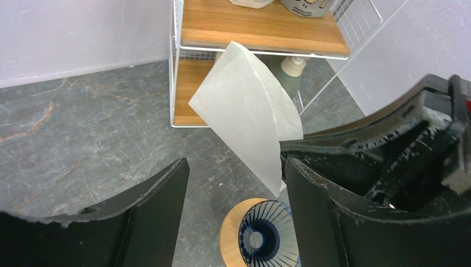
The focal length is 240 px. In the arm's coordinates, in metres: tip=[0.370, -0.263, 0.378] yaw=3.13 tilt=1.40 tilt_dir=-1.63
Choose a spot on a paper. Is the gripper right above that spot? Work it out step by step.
Paper: pixel (241, 102)
Where the gripper would land: (188, 234)
Error right in the picture ≈ 0.001 m
Error up in the picture ≈ 0.040 m
Picture right, in the arm's axes = (cos(yaw), sin(yaw)) = (cos(3.13), sin(3.13)) = (-1.000, 0.012)
Picture up, in the arm's axes = (-sin(yaw), cos(yaw)) = (-0.012, -1.000)
Move = error right * picture right + error up * picture up = 0.001 * (-1.000, 0.012) + 0.040 * (-0.012, -1.000) = (-0.001, -0.040) m
Target = tip + move = (0.370, -0.263) + (-0.001, -0.040) = (0.369, -0.303) m
Distance to move = sqrt((-0.001)^2 + (-0.040)^2) = 0.040 m
Lined up (within 0.02 m)? 0.040 >= 0.02, so no
